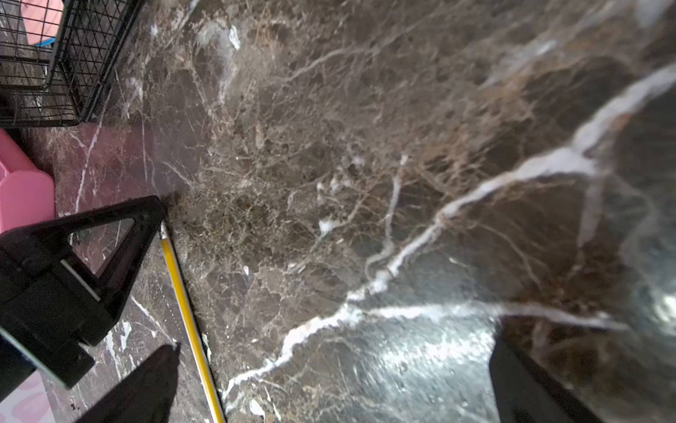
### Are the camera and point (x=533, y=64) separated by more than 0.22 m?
No

